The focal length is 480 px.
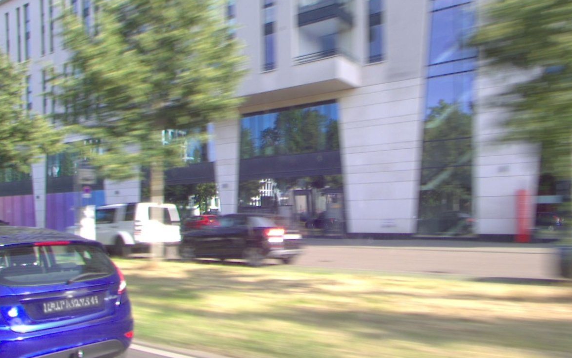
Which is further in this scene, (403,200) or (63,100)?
(403,200)

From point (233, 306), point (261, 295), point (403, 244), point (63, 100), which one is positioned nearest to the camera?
point (233, 306)

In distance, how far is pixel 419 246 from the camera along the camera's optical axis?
19.0m

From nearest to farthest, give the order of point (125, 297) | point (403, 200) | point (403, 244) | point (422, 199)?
1. point (125, 297)
2. point (403, 244)
3. point (403, 200)
4. point (422, 199)

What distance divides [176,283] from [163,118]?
4854 millimetres

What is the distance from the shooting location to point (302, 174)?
2612cm

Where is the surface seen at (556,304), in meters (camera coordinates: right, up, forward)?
(4.02, -1.79, 6.77)

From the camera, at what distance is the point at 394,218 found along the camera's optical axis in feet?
74.3

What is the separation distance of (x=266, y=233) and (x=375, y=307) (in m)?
6.40

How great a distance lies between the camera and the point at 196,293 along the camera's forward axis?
9177mm

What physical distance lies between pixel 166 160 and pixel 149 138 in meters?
0.87

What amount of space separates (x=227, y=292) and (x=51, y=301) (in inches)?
225

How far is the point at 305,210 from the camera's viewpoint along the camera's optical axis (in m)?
30.4

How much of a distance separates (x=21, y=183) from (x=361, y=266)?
128 feet

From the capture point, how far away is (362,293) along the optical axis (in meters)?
8.50

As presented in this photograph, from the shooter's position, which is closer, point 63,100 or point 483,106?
point 483,106

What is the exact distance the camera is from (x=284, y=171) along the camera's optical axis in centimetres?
2684

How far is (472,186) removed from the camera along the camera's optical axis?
23751mm

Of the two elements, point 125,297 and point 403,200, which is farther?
point 403,200

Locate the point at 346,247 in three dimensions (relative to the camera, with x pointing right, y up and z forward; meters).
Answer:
(2.53, -2.72, 19.62)

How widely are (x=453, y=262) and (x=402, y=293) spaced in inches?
264

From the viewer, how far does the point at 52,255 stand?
162 inches

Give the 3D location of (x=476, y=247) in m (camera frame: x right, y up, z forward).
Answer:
(7.40, -2.53, 18.12)
